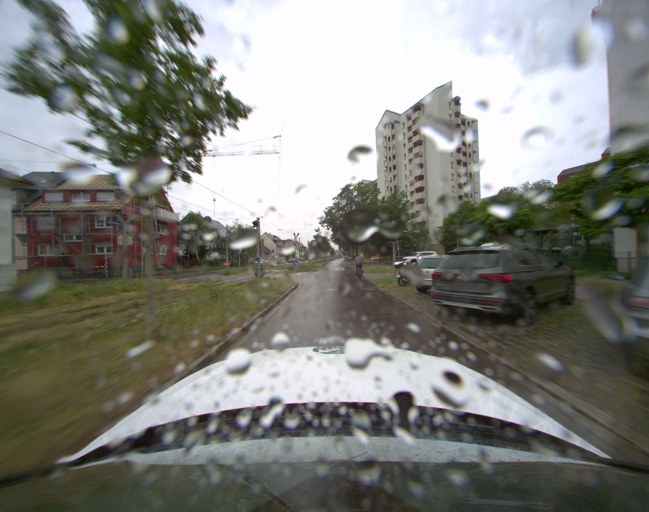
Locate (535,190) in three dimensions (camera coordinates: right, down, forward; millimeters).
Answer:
(33883, -10326, 39886)

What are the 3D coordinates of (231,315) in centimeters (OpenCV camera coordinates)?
(-232, 143, 575)

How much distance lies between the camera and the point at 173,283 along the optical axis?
16223 millimetres

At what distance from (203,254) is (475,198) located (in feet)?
207

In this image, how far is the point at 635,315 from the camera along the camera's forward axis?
8.67 ft

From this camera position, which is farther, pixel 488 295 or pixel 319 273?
pixel 319 273

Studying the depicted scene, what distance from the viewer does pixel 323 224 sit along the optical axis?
47571mm

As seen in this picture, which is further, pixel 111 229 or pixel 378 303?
pixel 111 229

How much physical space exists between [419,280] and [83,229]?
32232mm

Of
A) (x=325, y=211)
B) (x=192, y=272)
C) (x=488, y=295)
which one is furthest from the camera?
(x=325, y=211)

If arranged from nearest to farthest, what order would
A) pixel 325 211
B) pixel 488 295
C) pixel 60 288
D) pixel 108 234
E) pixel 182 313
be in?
1. pixel 488 295
2. pixel 182 313
3. pixel 60 288
4. pixel 108 234
5. pixel 325 211

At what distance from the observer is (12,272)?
14.7 m

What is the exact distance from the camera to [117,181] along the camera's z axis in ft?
11.6

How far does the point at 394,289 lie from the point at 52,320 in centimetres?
1115

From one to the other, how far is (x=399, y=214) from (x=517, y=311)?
134ft

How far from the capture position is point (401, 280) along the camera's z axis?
1177 centimetres

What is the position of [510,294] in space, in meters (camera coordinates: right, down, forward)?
(3.49, 0.76, 4.67)

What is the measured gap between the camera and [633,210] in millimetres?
9500

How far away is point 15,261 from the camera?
1542cm

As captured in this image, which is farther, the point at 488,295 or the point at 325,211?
the point at 325,211

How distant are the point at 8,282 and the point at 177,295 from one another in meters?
12.3

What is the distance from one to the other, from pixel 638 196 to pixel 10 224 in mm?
31218

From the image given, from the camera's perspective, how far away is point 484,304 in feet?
15.7
